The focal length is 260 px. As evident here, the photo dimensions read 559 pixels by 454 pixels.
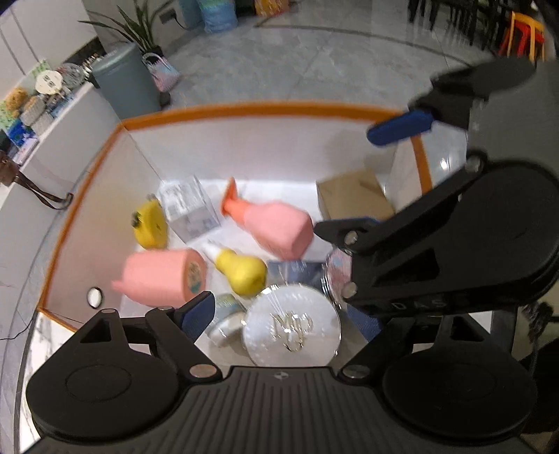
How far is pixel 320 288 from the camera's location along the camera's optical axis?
0.213 meters

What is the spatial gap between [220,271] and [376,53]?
1543mm

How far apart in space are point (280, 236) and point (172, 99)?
1.265 metres

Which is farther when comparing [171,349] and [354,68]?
[354,68]

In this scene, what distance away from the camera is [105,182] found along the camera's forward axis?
214 millimetres

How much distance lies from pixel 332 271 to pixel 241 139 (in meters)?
0.150

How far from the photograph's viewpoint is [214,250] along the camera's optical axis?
248mm

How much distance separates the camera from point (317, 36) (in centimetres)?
134.1

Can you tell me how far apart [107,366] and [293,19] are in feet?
7.644

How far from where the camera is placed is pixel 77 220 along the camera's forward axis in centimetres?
18.1

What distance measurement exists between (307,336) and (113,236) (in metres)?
0.212

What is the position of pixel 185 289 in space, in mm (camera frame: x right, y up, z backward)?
(-78, -46, -202)

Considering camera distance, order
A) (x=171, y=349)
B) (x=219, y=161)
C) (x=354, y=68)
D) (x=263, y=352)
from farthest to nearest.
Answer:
(x=354, y=68)
(x=219, y=161)
(x=263, y=352)
(x=171, y=349)

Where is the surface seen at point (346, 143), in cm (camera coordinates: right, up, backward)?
(6.1, 8.4, -23.1)

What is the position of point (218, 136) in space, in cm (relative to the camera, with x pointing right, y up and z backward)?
(-6.1, 9.5, -24.1)

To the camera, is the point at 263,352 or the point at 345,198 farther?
the point at 345,198

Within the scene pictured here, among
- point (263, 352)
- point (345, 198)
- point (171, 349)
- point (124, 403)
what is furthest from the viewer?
point (345, 198)

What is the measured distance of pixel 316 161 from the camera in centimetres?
26.0

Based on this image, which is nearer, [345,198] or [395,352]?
[395,352]

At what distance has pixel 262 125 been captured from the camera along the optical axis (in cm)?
22.5

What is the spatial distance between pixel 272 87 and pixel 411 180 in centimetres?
108.0

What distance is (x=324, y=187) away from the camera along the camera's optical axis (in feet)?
0.776

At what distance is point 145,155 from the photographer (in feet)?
0.891
